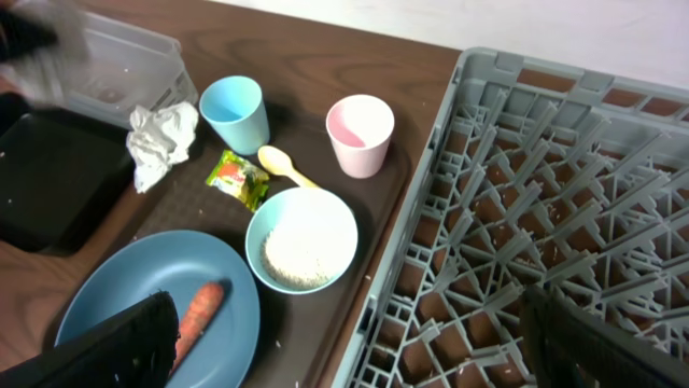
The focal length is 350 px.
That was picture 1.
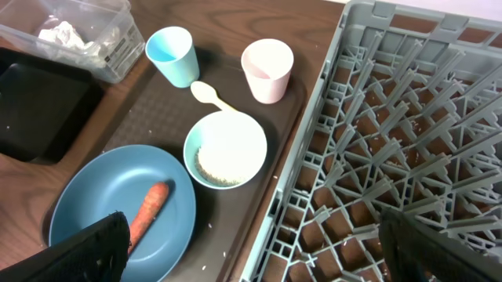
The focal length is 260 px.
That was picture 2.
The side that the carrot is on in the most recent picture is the left.
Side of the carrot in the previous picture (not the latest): left.
